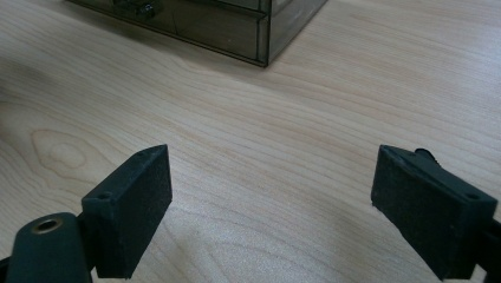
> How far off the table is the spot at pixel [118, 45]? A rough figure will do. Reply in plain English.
Its height is 0 in.
